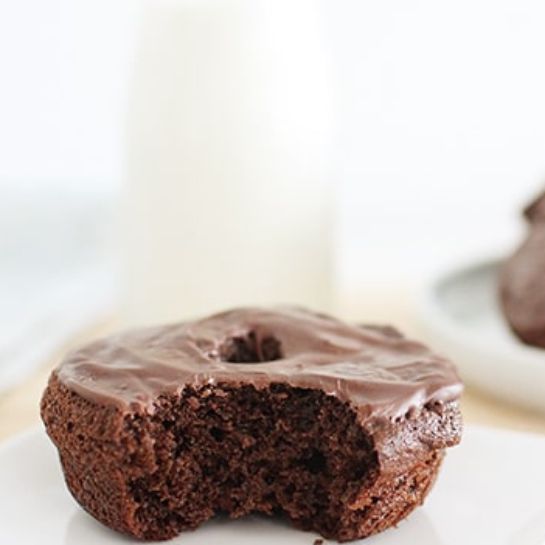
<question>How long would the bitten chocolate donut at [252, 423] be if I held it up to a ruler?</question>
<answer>8.1 centimeters</answer>
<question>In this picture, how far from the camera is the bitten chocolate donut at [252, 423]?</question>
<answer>36.7 centimeters</answer>
